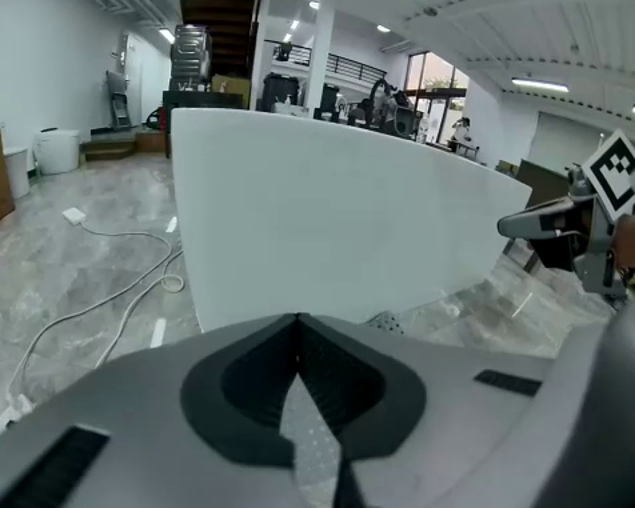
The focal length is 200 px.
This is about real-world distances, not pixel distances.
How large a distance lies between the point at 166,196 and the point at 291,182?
133.1 cm

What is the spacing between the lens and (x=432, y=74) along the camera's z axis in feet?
17.13

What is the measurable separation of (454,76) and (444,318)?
329.79 inches

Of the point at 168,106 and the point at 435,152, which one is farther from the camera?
the point at 168,106

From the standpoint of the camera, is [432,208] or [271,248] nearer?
[271,248]

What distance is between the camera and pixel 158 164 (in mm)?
1713

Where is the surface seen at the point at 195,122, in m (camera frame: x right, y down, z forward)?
(-0.163, -0.174, 0.203)

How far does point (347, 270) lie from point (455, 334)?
0.58 metres

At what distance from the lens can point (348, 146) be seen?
299 mm

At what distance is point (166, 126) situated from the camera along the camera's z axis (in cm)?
171.8

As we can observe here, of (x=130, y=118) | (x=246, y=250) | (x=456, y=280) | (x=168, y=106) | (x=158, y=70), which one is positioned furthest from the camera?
(x=158, y=70)

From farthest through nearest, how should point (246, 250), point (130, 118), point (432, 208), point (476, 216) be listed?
point (130, 118) → point (476, 216) → point (432, 208) → point (246, 250)

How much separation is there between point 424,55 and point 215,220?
33.056 feet

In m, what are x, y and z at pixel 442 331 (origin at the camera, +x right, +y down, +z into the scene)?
(0.475, 0.306, 0.717)

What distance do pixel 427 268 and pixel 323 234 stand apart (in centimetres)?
43.6

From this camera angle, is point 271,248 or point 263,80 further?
point 263,80

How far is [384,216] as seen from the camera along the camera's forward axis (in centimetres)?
43.0

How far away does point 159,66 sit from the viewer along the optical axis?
284.5cm

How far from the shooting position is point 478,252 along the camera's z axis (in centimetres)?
76.4

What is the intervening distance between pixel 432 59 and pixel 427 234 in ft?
30.74

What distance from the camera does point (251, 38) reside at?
2.23 m

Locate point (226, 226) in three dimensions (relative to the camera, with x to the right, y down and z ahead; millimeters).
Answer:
(-156, -45, 320)

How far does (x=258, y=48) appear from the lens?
6.655ft
